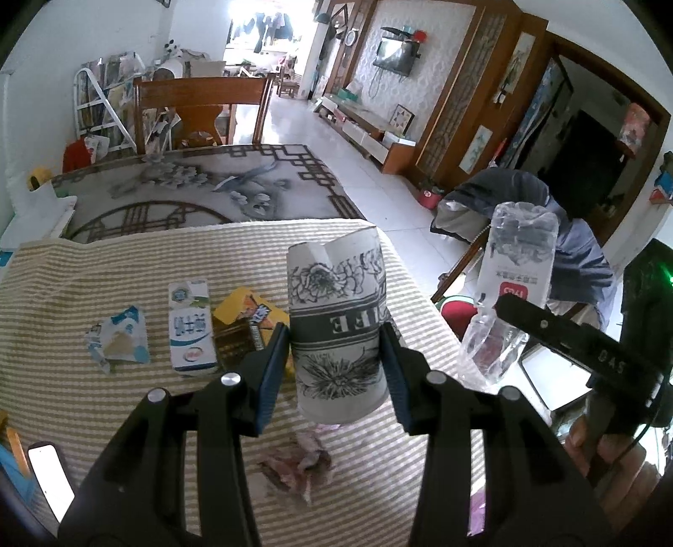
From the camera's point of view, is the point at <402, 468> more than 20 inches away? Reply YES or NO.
NO.
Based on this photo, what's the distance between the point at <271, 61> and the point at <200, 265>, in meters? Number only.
5.567
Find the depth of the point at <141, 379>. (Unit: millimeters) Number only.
211
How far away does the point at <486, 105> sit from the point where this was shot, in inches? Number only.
66.2
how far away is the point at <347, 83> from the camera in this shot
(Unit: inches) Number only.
129.8
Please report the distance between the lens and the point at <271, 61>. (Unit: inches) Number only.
155.4
